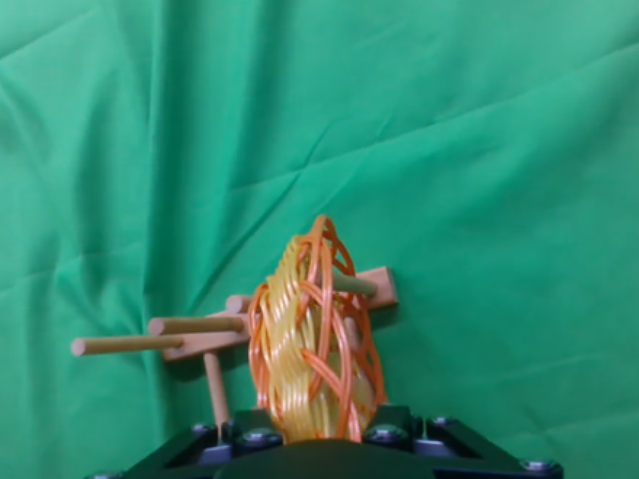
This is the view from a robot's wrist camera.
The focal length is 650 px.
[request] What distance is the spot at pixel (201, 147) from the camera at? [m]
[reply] That's 0.451 metres.
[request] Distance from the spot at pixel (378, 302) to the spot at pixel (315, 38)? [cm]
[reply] Estimated: 17.8 centimetres.
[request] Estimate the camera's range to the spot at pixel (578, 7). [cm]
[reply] 37.1 centimetres.
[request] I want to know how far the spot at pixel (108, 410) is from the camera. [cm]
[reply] Estimated at 45.7 centimetres.
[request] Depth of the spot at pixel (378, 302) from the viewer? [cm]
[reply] About 38.3 centimetres from the camera.
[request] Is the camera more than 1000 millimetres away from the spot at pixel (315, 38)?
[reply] no
